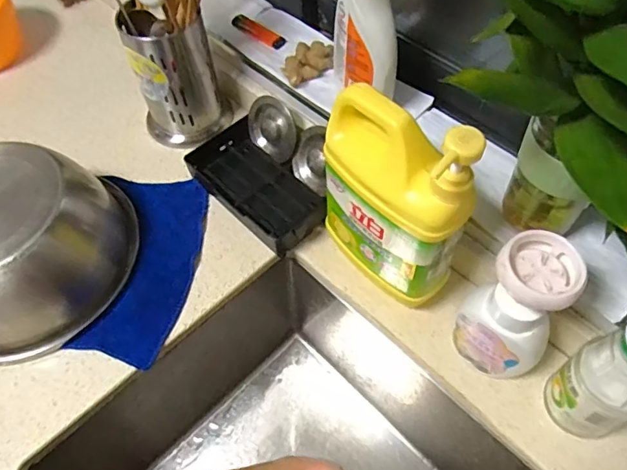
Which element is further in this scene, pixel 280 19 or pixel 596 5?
pixel 280 19

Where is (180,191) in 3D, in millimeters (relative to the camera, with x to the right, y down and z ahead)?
(-171, -56, 662)

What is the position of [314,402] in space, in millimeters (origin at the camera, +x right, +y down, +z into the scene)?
(1, 235, 729)

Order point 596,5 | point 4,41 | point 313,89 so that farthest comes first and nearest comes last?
point 4,41 > point 313,89 > point 596,5

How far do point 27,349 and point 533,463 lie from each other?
0.517 m

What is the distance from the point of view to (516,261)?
1.353 ft

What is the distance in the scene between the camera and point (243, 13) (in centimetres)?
73.0

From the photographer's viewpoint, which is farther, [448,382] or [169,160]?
[169,160]

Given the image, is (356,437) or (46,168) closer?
(46,168)

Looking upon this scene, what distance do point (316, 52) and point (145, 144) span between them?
269mm

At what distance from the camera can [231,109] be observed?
742mm

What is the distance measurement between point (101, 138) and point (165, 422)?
1.303 ft

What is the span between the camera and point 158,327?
0.562 meters

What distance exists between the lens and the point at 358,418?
2.342ft

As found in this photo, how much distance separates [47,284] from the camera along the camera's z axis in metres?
0.526

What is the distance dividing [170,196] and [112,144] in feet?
0.475

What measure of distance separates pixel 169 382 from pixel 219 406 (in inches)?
5.41

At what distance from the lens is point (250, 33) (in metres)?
0.712

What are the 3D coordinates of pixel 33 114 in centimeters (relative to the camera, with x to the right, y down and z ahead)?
(-42.1, -18.1, 77.3)

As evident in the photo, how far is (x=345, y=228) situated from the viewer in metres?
0.540

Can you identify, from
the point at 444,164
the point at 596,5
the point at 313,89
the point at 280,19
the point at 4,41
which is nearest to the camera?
the point at 596,5

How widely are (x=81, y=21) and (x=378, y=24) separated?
23.60 inches

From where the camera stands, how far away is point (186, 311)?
0.574 meters
